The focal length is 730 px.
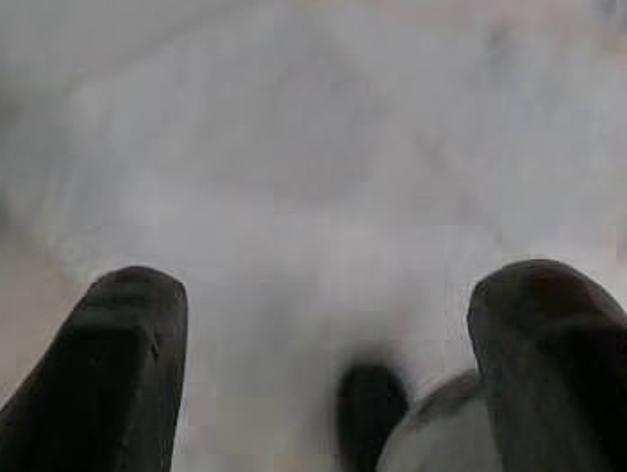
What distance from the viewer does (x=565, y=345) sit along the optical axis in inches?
3.02

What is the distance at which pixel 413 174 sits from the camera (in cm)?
67.1

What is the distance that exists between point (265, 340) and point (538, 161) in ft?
0.98

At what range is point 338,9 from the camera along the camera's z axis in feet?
2.23

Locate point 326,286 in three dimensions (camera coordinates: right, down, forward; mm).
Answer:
(11, 46, 657)

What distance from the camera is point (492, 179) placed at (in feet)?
2.22

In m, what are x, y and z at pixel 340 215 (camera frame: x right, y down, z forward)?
(0.024, -0.018, 0.664)

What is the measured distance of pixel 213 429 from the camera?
64.2 centimetres

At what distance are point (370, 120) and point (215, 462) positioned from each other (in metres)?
0.34

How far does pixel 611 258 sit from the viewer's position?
2.231 feet

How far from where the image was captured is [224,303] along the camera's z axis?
651 millimetres

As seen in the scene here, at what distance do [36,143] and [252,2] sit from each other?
236mm

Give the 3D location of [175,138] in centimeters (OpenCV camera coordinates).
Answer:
(-12.5, -8.8, 65.9)

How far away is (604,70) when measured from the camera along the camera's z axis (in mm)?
694

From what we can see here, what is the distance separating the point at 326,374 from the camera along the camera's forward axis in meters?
0.65

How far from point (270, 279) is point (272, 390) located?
0.10 metres

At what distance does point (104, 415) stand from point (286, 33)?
2.108ft

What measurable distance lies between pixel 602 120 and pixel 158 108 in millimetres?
410
